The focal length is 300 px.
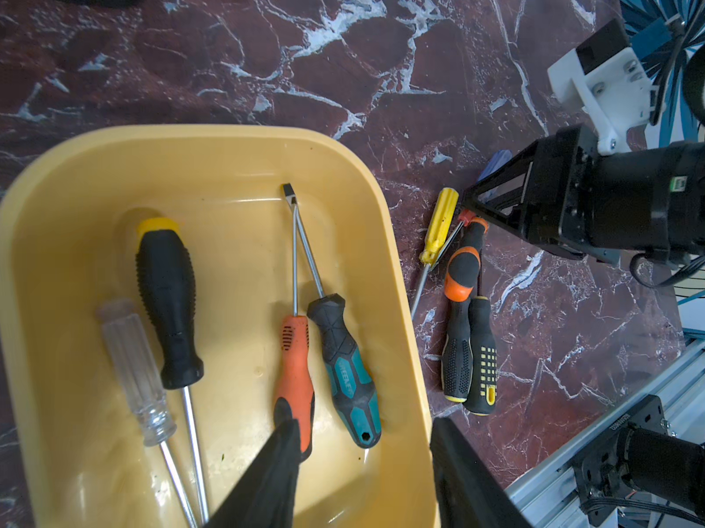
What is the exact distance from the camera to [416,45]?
0.926ft

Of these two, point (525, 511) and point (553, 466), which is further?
point (553, 466)

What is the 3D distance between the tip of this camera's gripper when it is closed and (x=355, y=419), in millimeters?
108

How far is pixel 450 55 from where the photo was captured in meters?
0.300

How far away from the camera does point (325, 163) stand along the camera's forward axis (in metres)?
0.174

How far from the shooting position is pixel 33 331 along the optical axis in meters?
0.113

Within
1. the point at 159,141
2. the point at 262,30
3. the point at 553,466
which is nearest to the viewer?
the point at 159,141

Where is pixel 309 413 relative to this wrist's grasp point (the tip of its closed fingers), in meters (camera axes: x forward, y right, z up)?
(0.088, -0.030, -0.036)

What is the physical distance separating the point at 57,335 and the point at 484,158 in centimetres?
34.4

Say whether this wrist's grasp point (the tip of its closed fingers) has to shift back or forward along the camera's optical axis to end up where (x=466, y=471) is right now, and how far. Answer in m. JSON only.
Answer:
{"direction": "back", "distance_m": 0.027}

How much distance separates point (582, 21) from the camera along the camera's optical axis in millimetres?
420

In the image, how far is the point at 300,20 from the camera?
0.235m

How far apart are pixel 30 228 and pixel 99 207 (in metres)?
0.039

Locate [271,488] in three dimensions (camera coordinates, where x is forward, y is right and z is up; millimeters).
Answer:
(69, -19, -48)

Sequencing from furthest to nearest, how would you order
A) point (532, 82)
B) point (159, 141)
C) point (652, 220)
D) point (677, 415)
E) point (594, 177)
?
point (677, 415) > point (532, 82) > point (594, 177) > point (652, 220) > point (159, 141)

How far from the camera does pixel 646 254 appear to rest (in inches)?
7.13

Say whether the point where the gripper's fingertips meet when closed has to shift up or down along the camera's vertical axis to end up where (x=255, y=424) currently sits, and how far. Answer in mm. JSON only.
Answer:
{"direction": "down", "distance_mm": 46}

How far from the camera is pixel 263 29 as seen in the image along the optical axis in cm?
22.2

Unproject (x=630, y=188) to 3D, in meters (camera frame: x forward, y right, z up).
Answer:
(0.161, 0.158, 0.040)

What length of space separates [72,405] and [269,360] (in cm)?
9.4

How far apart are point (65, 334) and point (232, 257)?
8.4cm

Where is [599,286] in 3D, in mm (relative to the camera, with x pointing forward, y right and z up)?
(377, 327, -28)

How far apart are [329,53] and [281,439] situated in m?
0.262

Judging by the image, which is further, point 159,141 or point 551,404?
point 551,404

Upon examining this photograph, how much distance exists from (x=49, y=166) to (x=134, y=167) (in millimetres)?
32

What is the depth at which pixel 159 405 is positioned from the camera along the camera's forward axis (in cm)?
16.5

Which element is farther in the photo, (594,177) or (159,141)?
(594,177)
